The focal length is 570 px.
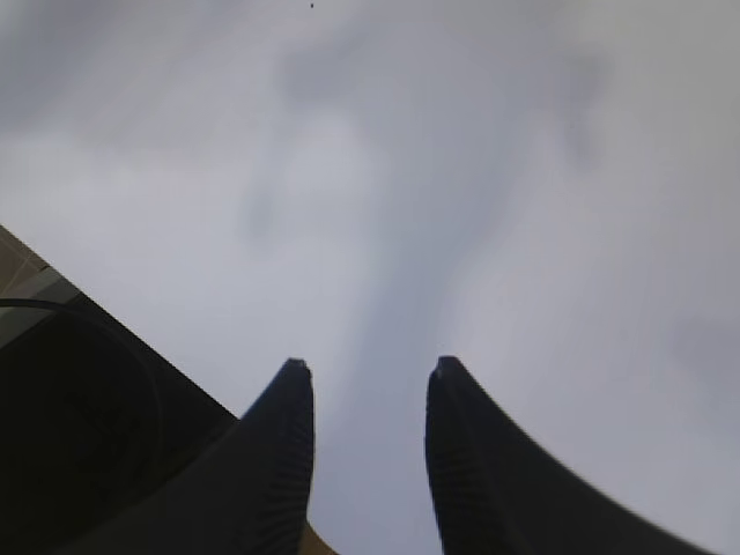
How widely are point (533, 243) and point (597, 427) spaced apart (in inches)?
4.23

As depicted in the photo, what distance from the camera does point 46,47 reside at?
32.3cm

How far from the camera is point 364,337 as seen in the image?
0.321 meters

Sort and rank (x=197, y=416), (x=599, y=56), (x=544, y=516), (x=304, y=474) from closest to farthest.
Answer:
(x=544, y=516)
(x=304, y=474)
(x=599, y=56)
(x=197, y=416)

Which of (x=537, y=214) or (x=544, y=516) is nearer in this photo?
(x=544, y=516)

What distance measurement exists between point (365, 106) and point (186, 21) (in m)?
0.110

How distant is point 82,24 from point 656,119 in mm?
316

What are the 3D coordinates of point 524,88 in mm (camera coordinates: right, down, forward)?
(81, -89, 302)

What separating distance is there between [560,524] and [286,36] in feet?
0.971

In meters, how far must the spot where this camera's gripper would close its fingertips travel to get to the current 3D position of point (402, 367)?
0.204

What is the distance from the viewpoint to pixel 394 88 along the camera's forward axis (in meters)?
0.308

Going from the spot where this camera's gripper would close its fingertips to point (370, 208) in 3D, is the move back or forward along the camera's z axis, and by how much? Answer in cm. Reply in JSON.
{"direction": "forward", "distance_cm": 19.3}

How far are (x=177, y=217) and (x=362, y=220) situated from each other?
0.106 m

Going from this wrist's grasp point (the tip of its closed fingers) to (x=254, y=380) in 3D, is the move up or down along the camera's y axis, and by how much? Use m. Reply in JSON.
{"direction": "down", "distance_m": 0.047}

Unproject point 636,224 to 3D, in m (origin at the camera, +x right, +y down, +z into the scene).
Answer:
(0.140, -0.016, 0.303)

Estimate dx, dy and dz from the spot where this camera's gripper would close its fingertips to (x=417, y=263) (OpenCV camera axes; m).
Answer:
(0.027, -0.021, 0.194)

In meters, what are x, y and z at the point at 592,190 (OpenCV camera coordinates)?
(0.117, -0.035, 0.303)

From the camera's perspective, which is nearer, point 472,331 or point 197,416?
point 472,331

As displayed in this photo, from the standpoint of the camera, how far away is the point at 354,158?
313mm

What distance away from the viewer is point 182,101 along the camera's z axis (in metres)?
0.319

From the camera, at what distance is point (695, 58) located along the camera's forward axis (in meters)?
0.294

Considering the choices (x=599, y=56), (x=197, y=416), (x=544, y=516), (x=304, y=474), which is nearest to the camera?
(x=544, y=516)

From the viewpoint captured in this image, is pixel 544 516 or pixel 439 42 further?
pixel 439 42

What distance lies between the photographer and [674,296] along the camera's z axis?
0.999 feet

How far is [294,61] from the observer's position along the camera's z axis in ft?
1.021

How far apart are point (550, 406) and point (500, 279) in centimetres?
7.6

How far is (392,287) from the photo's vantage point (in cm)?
31.7
